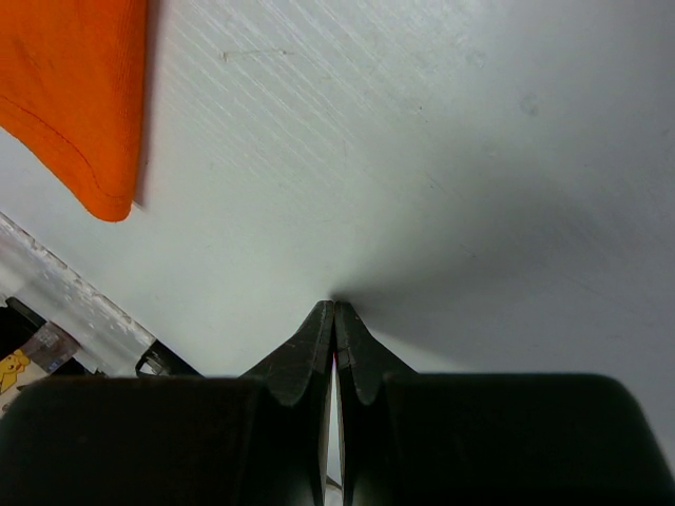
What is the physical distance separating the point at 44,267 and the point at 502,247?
39.3 centimetres

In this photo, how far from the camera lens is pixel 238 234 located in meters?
0.150

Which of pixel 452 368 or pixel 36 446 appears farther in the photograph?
pixel 452 368

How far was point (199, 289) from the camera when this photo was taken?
20.7cm

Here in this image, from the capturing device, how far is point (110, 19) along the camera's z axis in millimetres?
97

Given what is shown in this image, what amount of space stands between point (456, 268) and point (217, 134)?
0.246ft

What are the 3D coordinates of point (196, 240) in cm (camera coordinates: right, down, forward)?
(-5.7, -0.4, 17.1)

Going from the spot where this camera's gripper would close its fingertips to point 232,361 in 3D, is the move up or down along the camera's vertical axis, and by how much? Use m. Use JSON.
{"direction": "down", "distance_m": 0.050}

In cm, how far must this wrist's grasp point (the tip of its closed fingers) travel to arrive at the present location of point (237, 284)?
5.2

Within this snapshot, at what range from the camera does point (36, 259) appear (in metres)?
0.356

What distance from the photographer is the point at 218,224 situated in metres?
0.152

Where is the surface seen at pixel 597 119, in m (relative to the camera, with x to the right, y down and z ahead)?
(0.043, -0.021, 0.066)

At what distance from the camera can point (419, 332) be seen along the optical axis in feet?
0.441

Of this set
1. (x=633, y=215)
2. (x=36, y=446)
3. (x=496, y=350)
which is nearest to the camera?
(x=36, y=446)

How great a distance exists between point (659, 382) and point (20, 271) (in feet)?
1.731

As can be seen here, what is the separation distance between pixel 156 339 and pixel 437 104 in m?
0.321

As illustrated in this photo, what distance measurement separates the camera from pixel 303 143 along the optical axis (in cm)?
10.3

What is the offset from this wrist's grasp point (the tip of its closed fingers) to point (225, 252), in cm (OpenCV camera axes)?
(-4.3, -2.0, 1.6)

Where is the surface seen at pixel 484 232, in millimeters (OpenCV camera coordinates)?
(34, -4, 94)

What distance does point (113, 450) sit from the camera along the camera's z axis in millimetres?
30

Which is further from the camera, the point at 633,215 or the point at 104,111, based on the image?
the point at 104,111

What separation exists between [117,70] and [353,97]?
0.068 m

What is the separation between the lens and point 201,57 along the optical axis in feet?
0.328

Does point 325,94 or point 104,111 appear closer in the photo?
point 325,94

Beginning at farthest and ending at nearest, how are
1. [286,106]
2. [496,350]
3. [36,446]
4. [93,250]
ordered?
[93,250] → [496,350] → [286,106] → [36,446]

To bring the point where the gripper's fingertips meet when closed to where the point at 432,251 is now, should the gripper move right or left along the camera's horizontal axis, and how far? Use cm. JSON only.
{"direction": "right", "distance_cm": 2.5}

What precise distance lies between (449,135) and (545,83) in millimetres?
19
